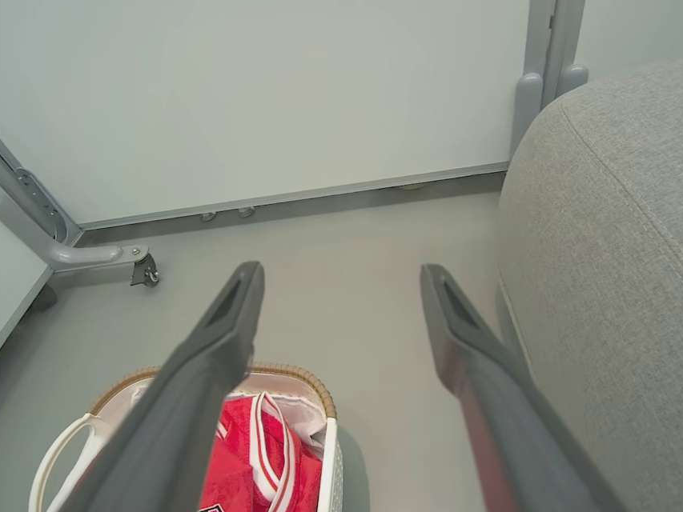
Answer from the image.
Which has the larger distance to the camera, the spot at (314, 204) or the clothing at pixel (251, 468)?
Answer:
The spot at (314, 204)
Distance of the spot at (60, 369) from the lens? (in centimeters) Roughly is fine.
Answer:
Roughly 69 centimeters
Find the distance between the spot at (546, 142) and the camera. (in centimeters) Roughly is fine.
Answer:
Roughly 37 centimeters
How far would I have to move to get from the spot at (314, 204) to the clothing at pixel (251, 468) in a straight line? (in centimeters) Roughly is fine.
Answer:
Roughly 60 centimeters
